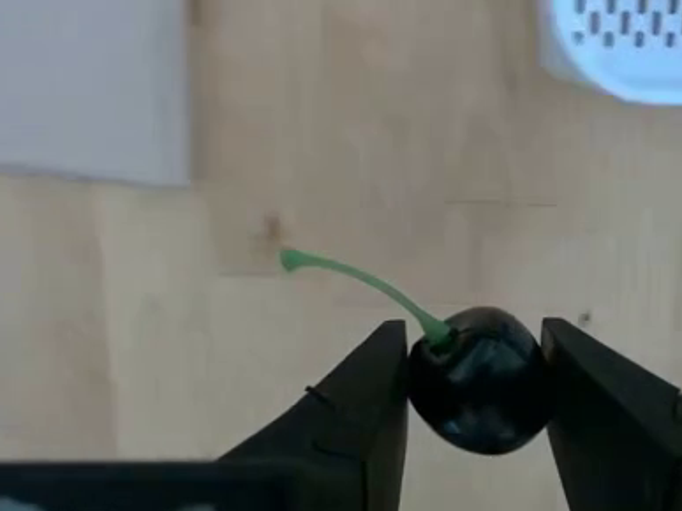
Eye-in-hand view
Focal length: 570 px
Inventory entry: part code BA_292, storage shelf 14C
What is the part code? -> BA_292
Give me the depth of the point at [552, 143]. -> Close to 8.1 in.
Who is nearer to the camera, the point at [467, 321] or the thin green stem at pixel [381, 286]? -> The point at [467, 321], by the look of it.
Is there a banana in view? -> No, there is no banana in view.
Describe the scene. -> A black gripper holds a dark, shiny cherry-like object with a curved green stem above a light wooden surface. A plain pale grey or white item lies at the top left, and part of a white item with rows of slots shows at the top right.
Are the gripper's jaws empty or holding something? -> The jaws are holding a dark, round object.
